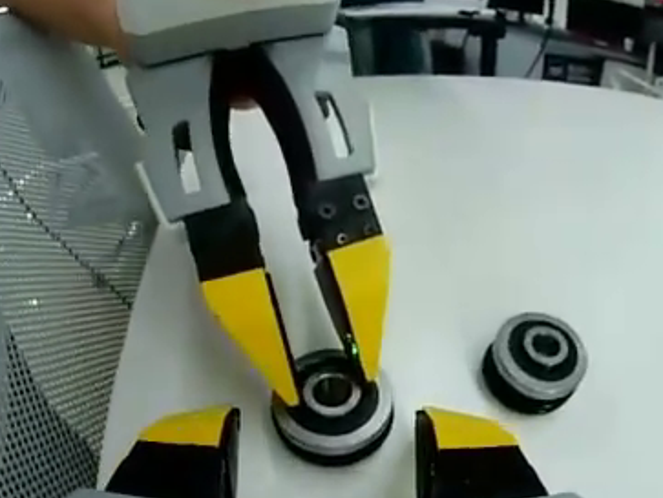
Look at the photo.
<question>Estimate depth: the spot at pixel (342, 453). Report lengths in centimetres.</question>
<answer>11.3 cm</answer>
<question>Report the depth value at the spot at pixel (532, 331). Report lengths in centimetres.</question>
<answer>13.9 cm</answer>
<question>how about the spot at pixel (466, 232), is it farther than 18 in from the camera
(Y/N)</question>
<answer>N</answer>
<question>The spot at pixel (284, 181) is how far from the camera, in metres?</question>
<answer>0.283 m</answer>
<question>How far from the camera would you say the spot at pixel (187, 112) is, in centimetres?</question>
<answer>11.8 cm</answer>
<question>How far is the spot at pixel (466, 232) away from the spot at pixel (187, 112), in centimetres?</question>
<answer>17.5 cm</answer>
